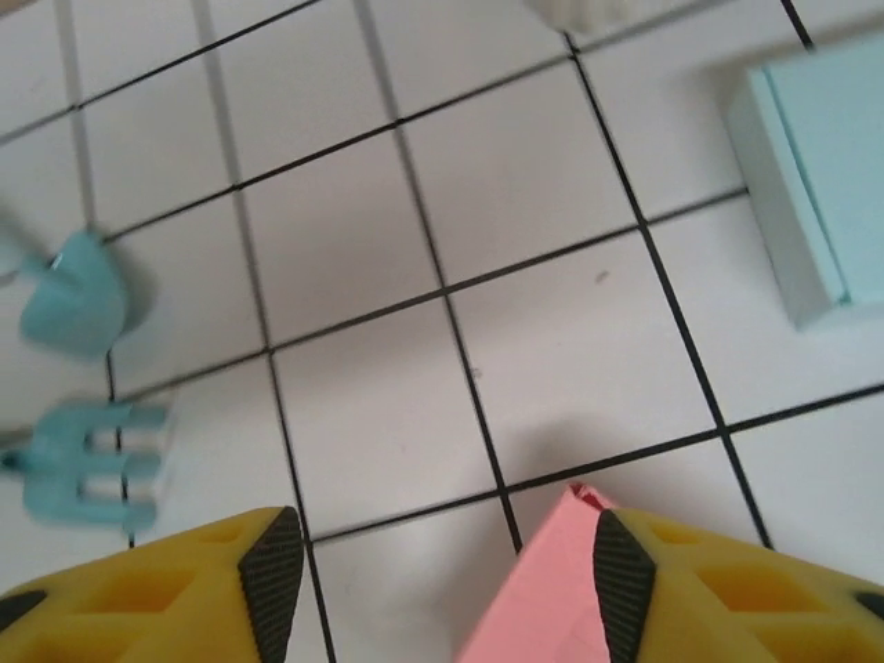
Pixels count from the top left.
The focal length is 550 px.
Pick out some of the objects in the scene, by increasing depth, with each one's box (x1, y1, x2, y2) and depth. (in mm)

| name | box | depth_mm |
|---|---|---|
| light blue box | [728, 36, 884, 329] | 208 |
| pink box | [456, 483, 613, 663] | 208 |
| teal toy shovel | [0, 224, 128, 361] | 319 |

